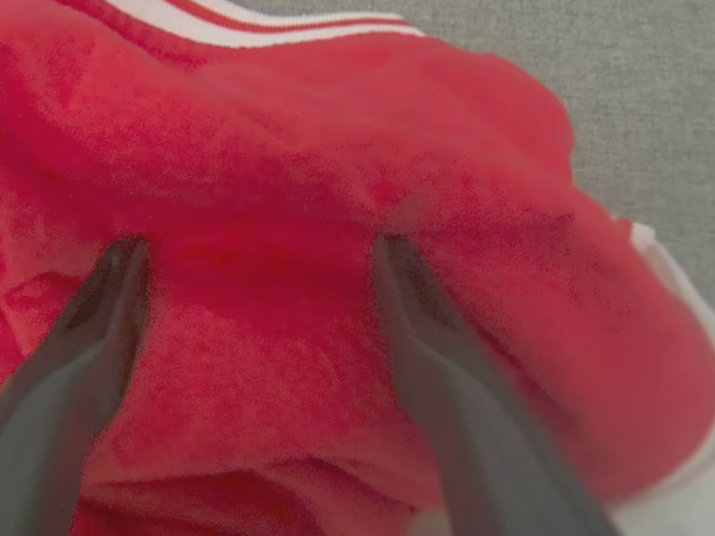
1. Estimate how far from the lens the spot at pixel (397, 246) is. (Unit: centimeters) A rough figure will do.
About 10 centimeters
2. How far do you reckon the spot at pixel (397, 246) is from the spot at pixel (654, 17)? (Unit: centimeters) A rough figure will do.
About 14 centimeters
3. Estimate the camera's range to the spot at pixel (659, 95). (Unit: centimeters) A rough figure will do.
About 17 centimeters
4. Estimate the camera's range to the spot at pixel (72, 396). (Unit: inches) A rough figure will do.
About 3 inches
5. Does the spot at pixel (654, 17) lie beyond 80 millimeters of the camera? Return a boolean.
True
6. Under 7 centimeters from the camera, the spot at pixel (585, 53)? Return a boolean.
False
